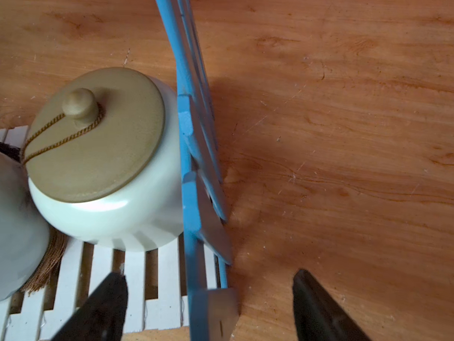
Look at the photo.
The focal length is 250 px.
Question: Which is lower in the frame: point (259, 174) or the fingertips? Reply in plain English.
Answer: In the frame, the fingertips appear lower than point (259, 174).

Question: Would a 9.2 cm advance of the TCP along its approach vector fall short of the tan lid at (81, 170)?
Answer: nope

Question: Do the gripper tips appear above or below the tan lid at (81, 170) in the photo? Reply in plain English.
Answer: The gripper tips appear below the tan lid at (81, 170) in the photo.

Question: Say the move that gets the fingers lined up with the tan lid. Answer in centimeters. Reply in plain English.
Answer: Correction is 8.0 cm to the left and 0.3 cm up.

